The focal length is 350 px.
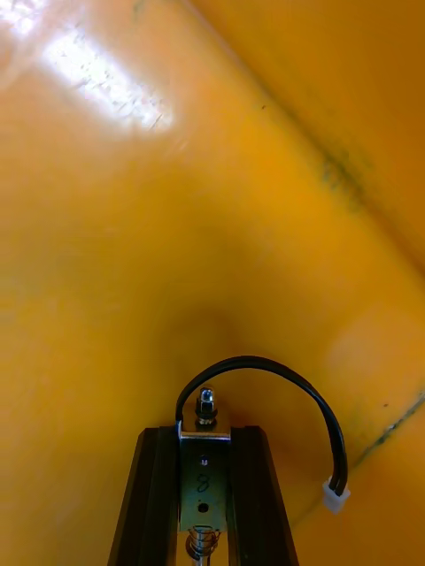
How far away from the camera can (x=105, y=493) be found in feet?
0.352

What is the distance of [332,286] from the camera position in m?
0.105

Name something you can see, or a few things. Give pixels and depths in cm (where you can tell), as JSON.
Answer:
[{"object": "white plug", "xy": [333, 500], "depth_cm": 11.9}, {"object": "thin black cable", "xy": [266, 365]}]

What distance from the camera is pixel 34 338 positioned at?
0.094 metres

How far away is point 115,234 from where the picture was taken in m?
0.092

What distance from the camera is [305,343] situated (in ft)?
0.351

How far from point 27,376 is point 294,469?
0.294 ft

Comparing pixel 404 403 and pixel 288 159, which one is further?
pixel 404 403

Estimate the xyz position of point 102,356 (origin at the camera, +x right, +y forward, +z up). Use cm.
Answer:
(-2.9, 9.8, -2.3)

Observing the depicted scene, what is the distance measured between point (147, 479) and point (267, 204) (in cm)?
7.6

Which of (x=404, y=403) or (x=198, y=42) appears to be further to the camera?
(x=404, y=403)

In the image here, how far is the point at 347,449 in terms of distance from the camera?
0.386 ft

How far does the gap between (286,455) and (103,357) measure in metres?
0.068

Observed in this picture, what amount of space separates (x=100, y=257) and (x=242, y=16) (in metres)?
0.066

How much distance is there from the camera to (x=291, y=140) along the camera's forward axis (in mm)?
93

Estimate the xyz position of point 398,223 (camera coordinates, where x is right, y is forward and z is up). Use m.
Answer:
(0.055, 0.097, 0.014)

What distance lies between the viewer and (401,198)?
90 millimetres

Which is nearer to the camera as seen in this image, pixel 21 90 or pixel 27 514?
pixel 21 90
